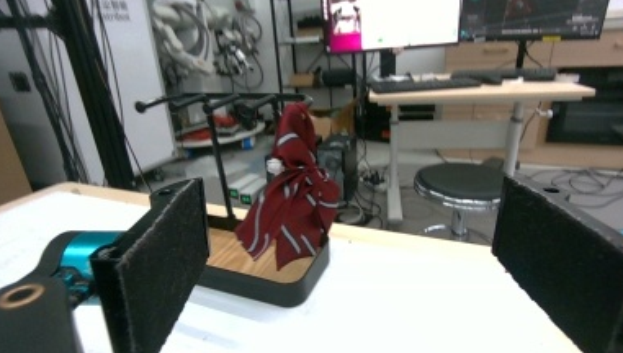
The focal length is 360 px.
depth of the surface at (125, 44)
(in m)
2.11 m

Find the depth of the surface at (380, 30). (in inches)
60 in

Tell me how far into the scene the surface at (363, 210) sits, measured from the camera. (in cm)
193 cm

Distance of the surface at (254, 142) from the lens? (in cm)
325 cm

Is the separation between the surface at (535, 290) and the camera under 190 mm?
yes

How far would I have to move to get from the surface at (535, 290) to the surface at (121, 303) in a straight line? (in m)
0.09 m

